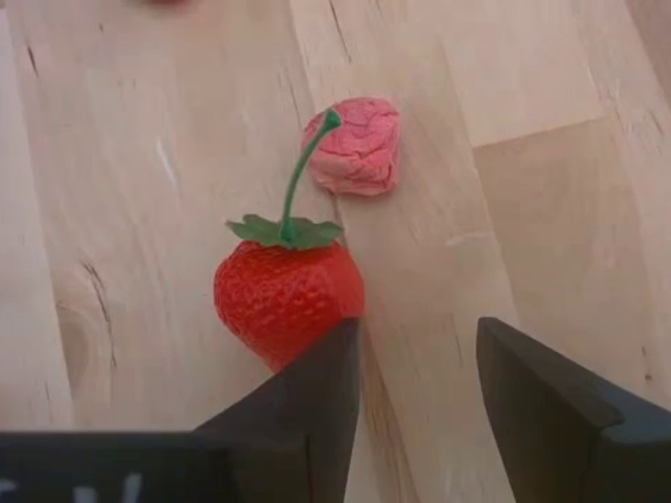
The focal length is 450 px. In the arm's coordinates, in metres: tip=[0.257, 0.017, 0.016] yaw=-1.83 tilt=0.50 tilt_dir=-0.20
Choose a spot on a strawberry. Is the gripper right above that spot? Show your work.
Strawberry: at (288, 278)
Going straight down, the gripper lands at: (420, 327)
Error right in the picture ≈ -0.033 m
Error up in the picture ≈ 0.012 m
Picture right, in the arm's axes = (cos(yaw), sin(yaw)) = (cos(-1.83), sin(-1.83)) = (-0.256, -0.967)
Picture up, in the arm's axes = (-sin(yaw), cos(yaw)) = (0.967, -0.256)
Move = error right · picture right + error up · picture up = -0.033 · (-0.256, -0.967) + 0.012 · (0.967, -0.256) = (0.020, 0.029) m
New position = tip + move = (0.257, 0.017) + (0.020, 0.029) = (0.277, 0.046) m
Length of the move = √(0.020² + 0.029²) = 0.035 m
Lined up (within 0.02 m)? 0.035 ≥ 0.02, so no
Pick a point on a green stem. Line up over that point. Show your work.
Green stem: at (332, 120)
Going straight down, the gripper lands at: (420, 327)
Error right in the picture ≈ -0.026 m
Error up in the picture ≈ 0.057 m
Picture right, in the arm's axes = (cos(yaw), sin(yaw)) = (cos(-1.83), sin(-1.83)) = (-0.256, -0.967)
Picture up, in the arm's axes = (-sin(yaw), cos(yaw)) = (0.967, -0.256)
Move = error right · picture right + error up · picture up = -0.026 · (-0.256, -0.967) + 0.057 · (0.967, -0.256) = (0.062, 0.011) m
New position = tip + move = (0.257, 0.017) + (0.062, 0.011) = (0.319, 0.028) m
Length of the move = √(0.062² + 0.011²) = 0.063 m
Already lined up (within 0.02 m)? 0.063 ≥ 0.02, so no
